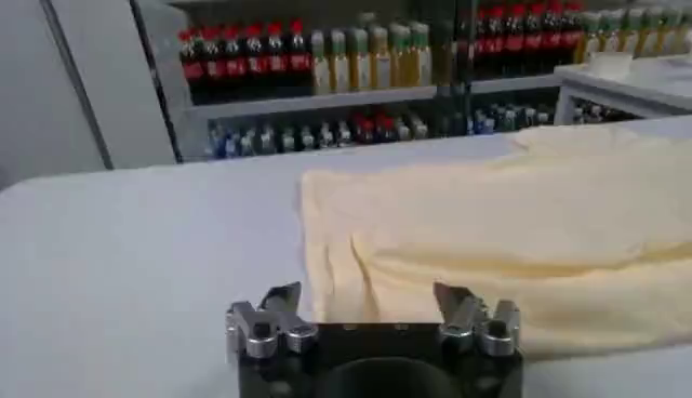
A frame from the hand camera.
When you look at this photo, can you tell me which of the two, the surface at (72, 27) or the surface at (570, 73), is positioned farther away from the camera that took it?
the surface at (72, 27)
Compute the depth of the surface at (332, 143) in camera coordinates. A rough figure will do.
approximately 4 feet
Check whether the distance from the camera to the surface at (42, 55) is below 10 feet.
yes
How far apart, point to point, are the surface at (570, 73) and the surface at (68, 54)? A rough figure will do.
approximately 7 feet
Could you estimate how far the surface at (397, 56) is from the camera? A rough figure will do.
approximately 4 feet
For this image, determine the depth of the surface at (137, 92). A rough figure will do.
approximately 6 feet
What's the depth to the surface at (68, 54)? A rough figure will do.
approximately 5 feet
